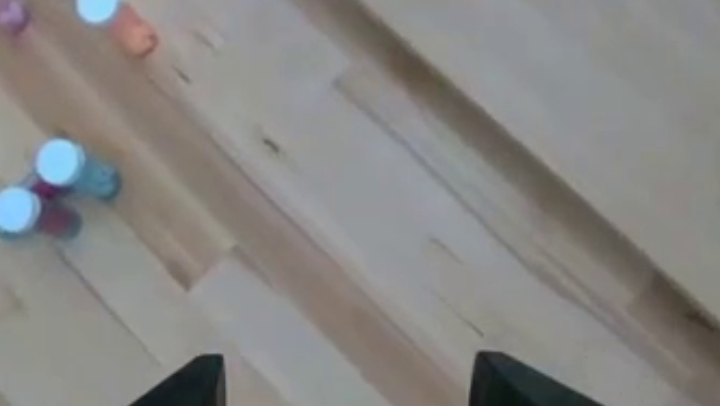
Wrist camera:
[INFO] the surface at (x=608, y=296) camera distance: 41 cm
[INFO] depth reading for the surface at (x=148, y=276): 44 cm
[INFO] distance camera to the surface at (x=562, y=242): 41 cm
[INFO] the surface at (x=478, y=331) depth from viewpoint: 41 cm
